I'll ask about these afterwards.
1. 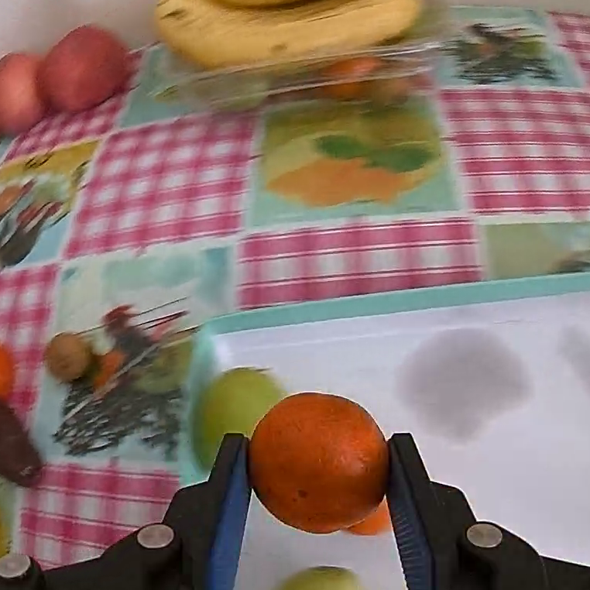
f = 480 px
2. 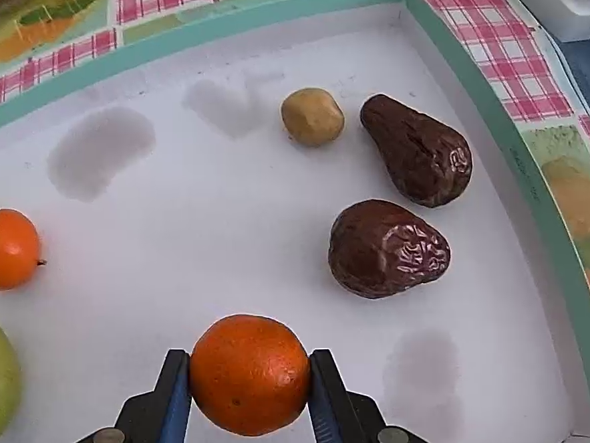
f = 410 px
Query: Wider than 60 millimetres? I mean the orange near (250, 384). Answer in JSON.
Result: {"value": false}
